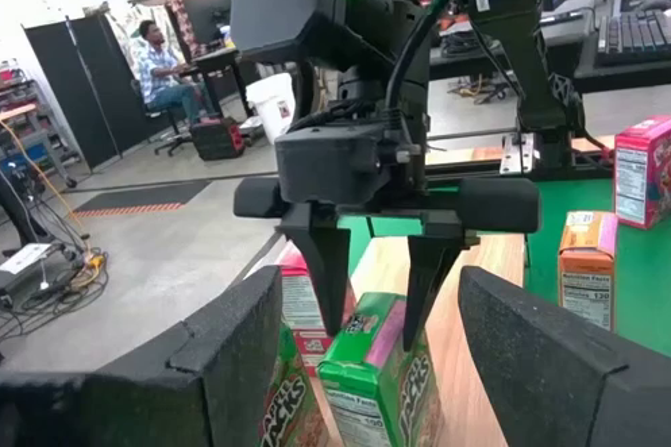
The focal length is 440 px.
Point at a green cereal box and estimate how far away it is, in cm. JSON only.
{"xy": [377, 378], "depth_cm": 23.8}
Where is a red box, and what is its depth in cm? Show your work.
Location: (650, 143)
Endpoints: (650, 118), (650, 227)
Size in the image = 227 - 118 = 109 px
Actual size ≈ 13.5 cm
Distance from the camera = focal length × actual size / size in the image = 440 × 13.5 / 109 = 54.5 cm
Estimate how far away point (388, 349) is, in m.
0.254
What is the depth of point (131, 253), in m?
3.071
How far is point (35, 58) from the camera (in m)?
4.688
